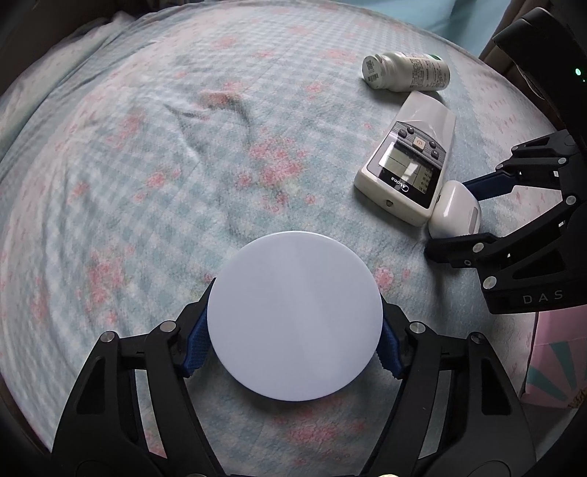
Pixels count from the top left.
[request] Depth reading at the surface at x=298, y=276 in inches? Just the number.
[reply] 3.3
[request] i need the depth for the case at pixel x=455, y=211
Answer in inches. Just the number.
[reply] 5.0
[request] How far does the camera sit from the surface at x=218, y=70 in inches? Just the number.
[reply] 8.0
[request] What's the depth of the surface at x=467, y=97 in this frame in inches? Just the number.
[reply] 8.6
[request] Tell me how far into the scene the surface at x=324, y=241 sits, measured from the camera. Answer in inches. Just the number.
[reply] 3.5
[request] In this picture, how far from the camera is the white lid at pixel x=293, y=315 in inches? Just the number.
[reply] 3.1
